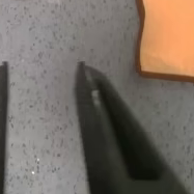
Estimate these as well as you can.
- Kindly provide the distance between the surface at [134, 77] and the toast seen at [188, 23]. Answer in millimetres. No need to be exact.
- As the crow flies, the surface at [134, 77] to the toast seen at [188, 23] is 70 mm.
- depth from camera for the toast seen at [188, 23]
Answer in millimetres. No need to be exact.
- Judging by eye, the toast seen at [188, 23] is 347 mm from the camera.
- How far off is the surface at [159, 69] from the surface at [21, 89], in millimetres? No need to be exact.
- The vector from the surface at [21, 89] to the surface at [159, 69] has a length of 134 mm.
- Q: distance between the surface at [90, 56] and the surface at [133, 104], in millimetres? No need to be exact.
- The surface at [133, 104] lies at a distance from the surface at [90, 56] of about 64 mm.
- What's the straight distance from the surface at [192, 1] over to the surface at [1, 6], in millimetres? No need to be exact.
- The straight-line distance between the surface at [192, 1] and the surface at [1, 6] is 193 mm.
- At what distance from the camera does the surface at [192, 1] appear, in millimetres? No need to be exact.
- Measured from the camera, the surface at [192, 1] is 352 mm away.
